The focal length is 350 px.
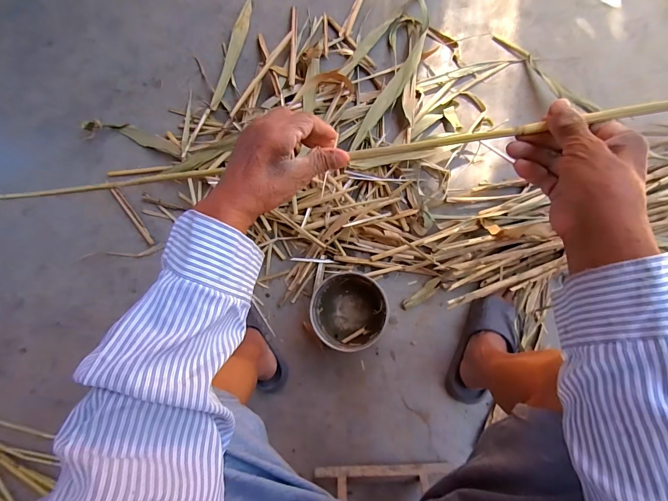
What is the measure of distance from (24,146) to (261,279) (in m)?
0.82

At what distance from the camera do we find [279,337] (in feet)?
2.64

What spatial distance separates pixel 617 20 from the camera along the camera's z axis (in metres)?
0.86

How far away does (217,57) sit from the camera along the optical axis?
92.6 centimetres

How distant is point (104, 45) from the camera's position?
986mm

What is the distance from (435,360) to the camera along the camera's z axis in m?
0.77

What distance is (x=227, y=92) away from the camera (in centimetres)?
89.1

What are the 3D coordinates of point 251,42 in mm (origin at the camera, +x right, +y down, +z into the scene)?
(-216, -543, 903)

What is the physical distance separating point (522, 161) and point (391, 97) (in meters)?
0.56

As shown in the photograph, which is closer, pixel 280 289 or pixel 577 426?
pixel 577 426

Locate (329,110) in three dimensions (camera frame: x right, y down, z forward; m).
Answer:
(-0.010, -0.324, 0.802)

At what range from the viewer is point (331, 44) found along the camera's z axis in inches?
34.33

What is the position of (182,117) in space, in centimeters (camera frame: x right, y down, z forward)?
(-39.6, -35.0, 90.8)

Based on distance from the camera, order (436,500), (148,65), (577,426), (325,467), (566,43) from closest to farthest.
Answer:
(577,426)
(436,500)
(325,467)
(566,43)
(148,65)

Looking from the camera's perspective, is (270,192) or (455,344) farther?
(455,344)

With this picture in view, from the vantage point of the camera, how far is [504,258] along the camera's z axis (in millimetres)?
722

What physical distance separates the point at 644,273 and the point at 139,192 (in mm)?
981

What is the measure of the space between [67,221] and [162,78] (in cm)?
45.7

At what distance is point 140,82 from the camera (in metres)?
0.95

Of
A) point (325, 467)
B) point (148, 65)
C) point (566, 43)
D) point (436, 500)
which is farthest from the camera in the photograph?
point (148, 65)

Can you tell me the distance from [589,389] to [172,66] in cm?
110.7

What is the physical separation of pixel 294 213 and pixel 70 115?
2.445 feet

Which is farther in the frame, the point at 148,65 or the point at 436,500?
the point at 148,65
